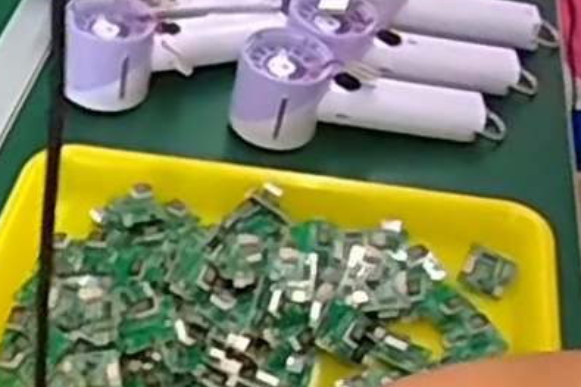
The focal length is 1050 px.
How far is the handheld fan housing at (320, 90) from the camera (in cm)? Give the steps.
Edge pixels: (229, 113), (484, 99)
Real size ≈ 18.3 cm
Size in the image = √((484 - 229)² + (113 - 99)²) = 255 px
Depth = focal length · real size / size in the image = 1050 · 18.3 / 255 = 75.4 cm
